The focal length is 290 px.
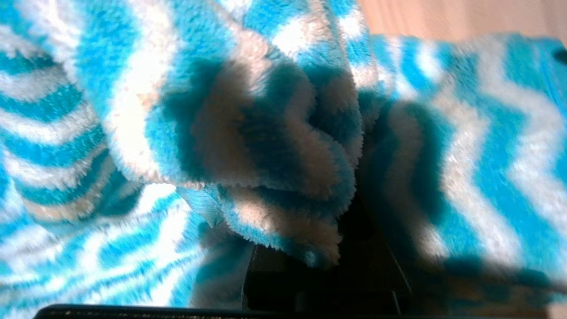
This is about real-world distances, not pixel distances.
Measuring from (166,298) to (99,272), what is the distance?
0.042 meters

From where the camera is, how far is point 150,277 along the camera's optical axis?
0.485ft

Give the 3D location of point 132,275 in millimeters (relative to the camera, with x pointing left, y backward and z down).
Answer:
(80, -150, 59)

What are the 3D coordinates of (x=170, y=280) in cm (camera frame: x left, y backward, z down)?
(5.7, -14.4, 5.9)

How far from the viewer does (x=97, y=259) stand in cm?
15.0

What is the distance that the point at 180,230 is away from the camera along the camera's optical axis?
0.475 ft

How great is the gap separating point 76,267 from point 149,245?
0.042m

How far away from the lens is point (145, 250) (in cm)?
14.9

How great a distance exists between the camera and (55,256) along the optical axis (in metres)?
0.149

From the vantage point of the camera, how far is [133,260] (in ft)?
0.492

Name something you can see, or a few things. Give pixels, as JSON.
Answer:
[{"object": "cloth", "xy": [222, 110]}]

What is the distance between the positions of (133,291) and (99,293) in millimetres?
19

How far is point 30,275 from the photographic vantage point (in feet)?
0.490

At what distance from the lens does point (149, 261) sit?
0.489 ft

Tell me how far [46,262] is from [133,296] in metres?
0.050
